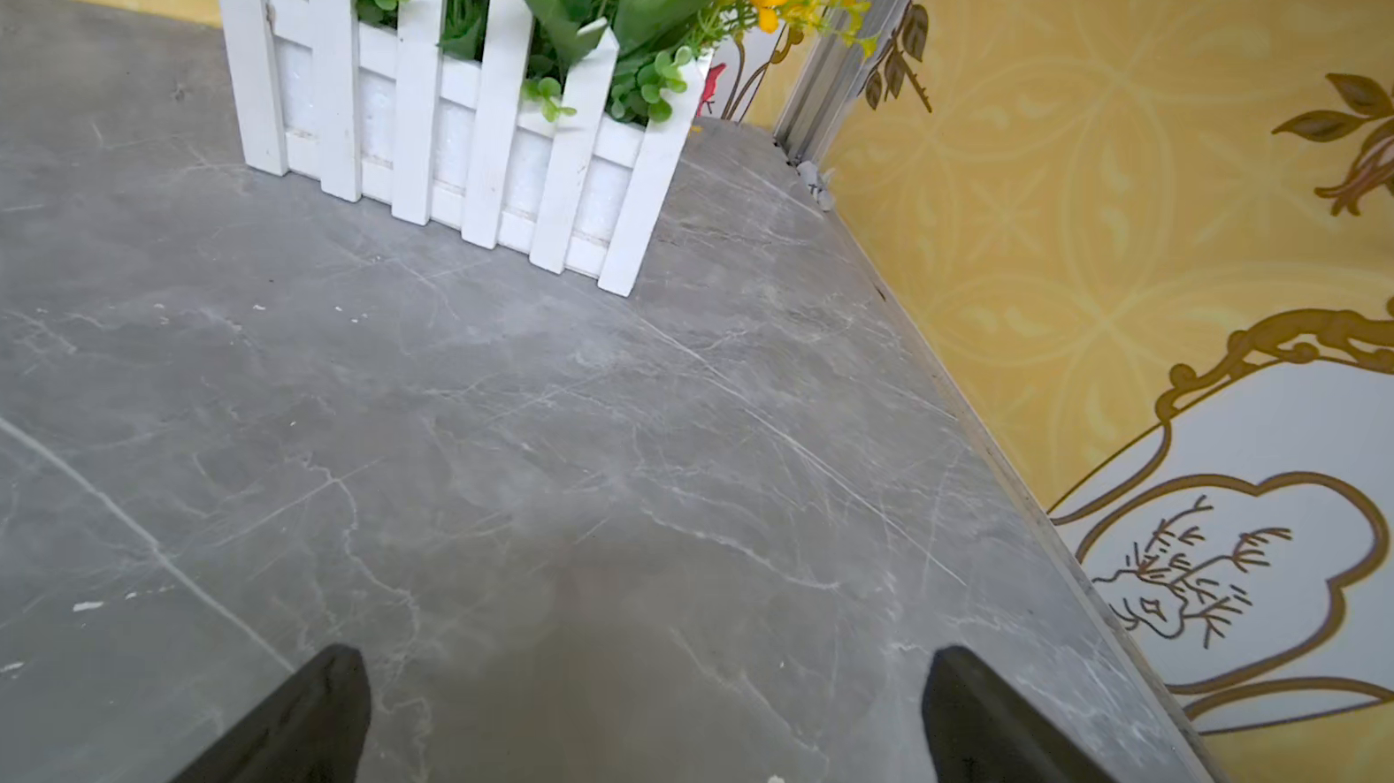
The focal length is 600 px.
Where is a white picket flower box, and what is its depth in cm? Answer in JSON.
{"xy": [409, 125], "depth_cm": 27.7}
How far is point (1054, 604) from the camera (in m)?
0.28
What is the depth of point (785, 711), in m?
0.21
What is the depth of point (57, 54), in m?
0.31
